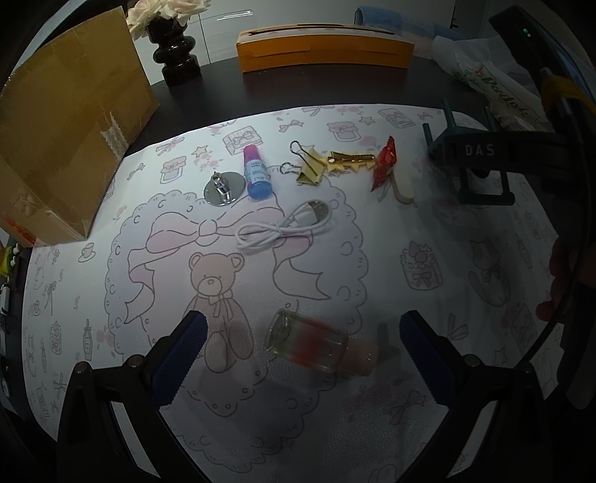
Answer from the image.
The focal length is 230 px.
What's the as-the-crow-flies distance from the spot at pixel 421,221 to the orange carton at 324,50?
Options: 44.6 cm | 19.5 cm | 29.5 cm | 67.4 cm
29.5 cm
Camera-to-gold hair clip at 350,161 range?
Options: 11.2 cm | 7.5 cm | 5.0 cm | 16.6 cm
16.6 cm
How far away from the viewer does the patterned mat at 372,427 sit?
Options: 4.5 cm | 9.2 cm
9.2 cm
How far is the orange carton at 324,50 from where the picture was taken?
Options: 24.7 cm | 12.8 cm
24.7 cm
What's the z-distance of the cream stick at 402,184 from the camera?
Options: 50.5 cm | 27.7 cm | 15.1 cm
15.1 cm
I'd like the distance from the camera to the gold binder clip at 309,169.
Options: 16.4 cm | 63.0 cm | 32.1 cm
16.4 cm
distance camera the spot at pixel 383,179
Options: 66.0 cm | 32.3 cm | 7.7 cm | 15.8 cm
15.8 cm
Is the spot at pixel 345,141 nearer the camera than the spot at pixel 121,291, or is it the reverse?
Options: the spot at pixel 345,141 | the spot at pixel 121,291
the spot at pixel 121,291
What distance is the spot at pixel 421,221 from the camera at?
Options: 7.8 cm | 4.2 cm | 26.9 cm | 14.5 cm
14.5 cm
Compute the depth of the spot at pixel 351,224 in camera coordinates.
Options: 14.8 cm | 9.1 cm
14.8 cm
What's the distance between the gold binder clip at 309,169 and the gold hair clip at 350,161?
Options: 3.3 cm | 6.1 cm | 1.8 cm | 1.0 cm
3.3 cm
